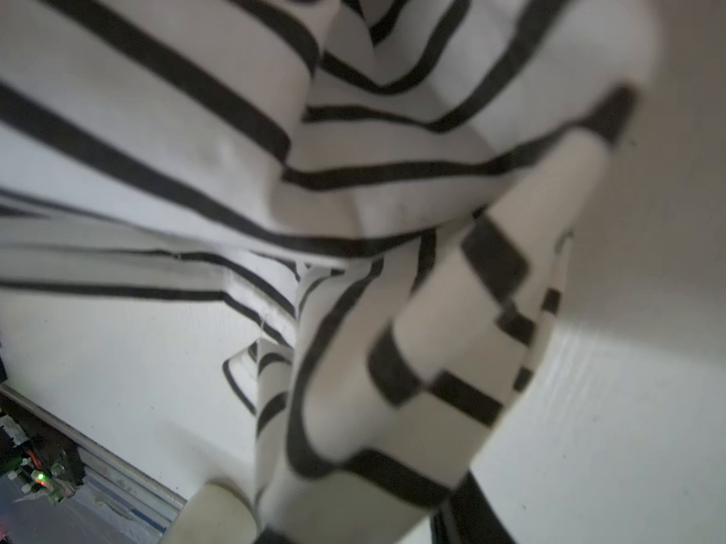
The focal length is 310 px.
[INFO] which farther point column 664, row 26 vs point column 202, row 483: point column 202, row 483
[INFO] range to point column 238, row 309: 172 millimetres
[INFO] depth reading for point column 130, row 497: 343 millimetres
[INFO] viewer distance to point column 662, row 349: 103 millimetres
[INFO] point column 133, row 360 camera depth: 240 millimetres
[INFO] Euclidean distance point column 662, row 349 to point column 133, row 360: 313 millimetres
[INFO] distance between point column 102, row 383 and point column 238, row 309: 206 millimetres
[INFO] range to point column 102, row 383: 280 millimetres
